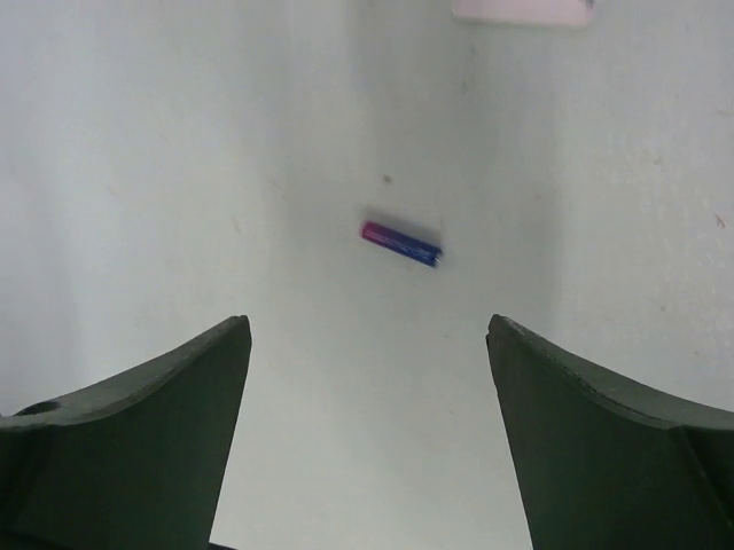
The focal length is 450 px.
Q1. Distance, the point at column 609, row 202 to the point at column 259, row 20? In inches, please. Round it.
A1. about 8 inches

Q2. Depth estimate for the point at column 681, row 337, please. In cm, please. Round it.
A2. about 19 centimeters

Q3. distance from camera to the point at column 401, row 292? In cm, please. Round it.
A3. about 24 centimeters

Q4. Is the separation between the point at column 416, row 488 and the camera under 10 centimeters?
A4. no

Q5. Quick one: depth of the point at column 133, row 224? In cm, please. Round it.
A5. about 32 centimeters

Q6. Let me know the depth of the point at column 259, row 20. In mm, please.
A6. about 247 millimeters

